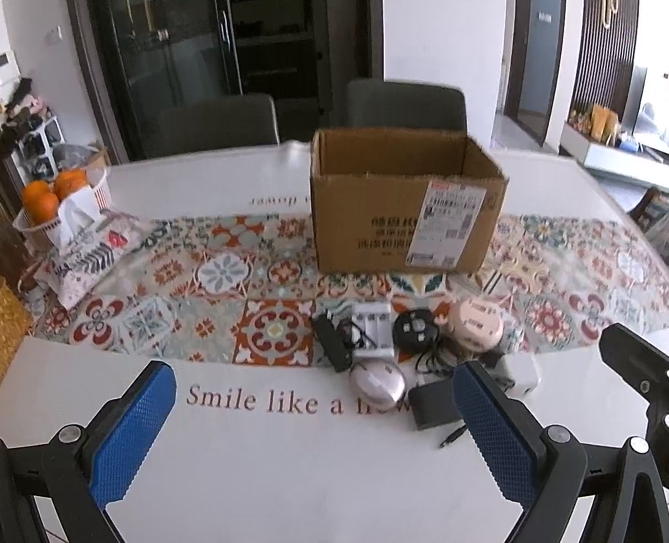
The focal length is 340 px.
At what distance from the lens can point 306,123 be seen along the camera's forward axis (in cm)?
277.0

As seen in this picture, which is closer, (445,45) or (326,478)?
(326,478)

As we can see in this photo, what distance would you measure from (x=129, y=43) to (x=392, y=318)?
190.3 cm

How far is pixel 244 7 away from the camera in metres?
2.355

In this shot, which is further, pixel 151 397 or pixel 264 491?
pixel 264 491

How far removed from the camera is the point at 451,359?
36.3cm

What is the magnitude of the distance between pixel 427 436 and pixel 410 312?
0.145 metres

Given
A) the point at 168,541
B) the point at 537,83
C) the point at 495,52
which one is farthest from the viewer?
the point at 537,83

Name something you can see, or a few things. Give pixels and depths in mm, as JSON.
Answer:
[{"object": "white battery charger", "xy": [373, 332], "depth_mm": 387}, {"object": "pale oval case", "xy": [376, 384], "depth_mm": 316}, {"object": "open cardboard box", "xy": [400, 208], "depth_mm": 377}, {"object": "round pink case", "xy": [476, 326], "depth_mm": 353}, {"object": "tissue pouch", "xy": [86, 246], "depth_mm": 434}, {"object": "patterned table runner", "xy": [219, 290], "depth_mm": 449}]

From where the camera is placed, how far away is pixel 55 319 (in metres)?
0.406

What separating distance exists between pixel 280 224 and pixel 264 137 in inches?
15.18

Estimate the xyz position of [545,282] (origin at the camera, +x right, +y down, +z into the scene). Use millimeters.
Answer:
(324, 17, 442)

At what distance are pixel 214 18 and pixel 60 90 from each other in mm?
1011

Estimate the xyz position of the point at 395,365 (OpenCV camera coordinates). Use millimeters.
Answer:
(70, 105, 364)

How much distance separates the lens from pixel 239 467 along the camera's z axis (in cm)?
28.2

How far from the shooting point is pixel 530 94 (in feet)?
9.646

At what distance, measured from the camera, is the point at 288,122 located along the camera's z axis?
2.809 meters

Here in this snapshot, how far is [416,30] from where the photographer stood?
1.197m
